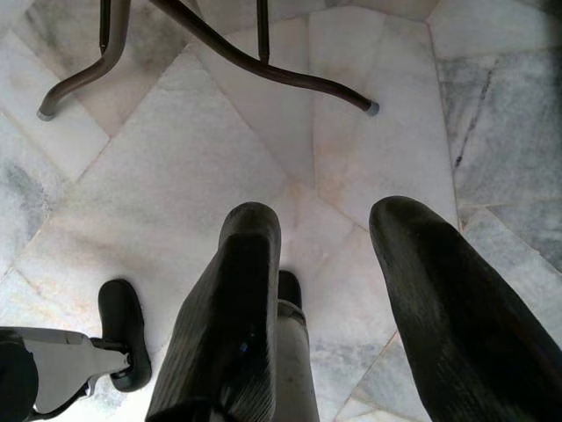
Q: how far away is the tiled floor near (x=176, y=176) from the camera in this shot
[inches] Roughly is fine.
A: 26
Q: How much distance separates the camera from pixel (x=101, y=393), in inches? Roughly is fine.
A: 25
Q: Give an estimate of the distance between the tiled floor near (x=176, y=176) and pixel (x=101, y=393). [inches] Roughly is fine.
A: 16
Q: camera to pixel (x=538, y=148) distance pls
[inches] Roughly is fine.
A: 26
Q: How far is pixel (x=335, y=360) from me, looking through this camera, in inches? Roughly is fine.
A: 24
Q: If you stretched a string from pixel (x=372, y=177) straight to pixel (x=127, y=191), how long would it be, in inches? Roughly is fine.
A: 18
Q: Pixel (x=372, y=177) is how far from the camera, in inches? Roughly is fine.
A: 26
